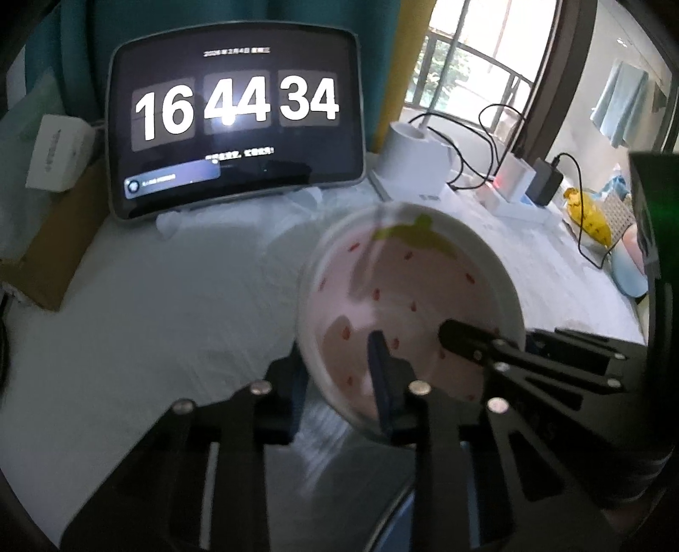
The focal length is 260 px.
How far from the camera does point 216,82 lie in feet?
0.52

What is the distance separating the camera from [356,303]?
0.15 m

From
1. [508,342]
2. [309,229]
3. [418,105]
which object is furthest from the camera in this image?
[418,105]

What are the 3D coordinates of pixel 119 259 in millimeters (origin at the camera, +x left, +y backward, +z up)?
(180, -159, 12)

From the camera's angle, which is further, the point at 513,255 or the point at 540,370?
the point at 513,255

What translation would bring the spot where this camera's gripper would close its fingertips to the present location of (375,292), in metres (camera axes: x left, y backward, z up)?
(-0.023, -0.027, 0.023)

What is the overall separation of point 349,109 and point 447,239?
0.17 m

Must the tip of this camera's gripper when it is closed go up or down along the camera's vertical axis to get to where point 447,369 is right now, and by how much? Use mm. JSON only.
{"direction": "down", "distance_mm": 21}

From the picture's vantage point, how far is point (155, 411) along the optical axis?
10.5cm

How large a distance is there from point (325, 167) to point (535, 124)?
0.47 metres

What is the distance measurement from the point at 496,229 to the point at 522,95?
227.7cm

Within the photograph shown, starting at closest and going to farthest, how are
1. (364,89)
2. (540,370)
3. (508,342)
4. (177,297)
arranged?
(540,370)
(508,342)
(177,297)
(364,89)

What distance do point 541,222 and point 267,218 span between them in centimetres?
40.1

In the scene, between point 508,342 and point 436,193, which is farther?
point 436,193

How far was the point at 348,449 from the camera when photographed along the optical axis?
11.6 cm

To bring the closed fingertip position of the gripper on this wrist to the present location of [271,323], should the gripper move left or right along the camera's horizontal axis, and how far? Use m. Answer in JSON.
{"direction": "left", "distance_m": 0.040}

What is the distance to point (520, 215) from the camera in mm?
298

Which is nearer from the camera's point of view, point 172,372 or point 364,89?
point 172,372

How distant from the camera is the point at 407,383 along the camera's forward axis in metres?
0.08

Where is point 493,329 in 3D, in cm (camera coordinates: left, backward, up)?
(-8.8, -12.5, -3.1)

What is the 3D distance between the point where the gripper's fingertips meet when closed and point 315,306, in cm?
2.9

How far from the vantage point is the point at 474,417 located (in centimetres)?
6.5

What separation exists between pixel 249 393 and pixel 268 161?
194 mm

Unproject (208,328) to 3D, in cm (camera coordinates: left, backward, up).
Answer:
(8.0, -14.5, -3.4)

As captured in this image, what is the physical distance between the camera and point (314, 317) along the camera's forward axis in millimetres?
110

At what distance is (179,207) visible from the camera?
7.41 inches

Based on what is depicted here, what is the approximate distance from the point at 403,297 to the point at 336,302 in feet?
0.16
